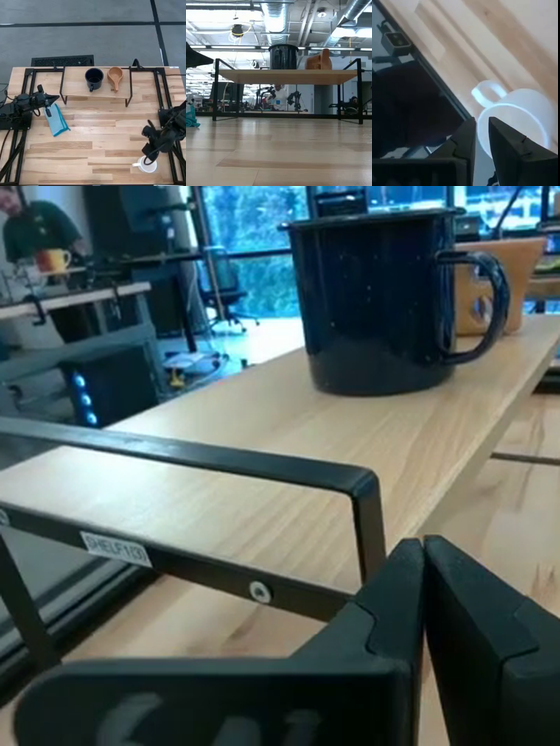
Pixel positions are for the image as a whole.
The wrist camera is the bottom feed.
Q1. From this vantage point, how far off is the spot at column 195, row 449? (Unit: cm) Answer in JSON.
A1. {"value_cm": 14.2}

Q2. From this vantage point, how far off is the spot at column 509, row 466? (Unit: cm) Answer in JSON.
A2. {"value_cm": 47.6}

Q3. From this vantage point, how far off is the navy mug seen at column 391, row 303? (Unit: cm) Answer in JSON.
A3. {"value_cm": 24.7}

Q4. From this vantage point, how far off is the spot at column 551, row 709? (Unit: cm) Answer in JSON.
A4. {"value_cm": 4.3}

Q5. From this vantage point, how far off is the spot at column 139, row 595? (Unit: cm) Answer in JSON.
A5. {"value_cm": 39.4}

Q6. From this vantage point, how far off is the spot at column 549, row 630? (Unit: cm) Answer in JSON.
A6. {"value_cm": 5.9}

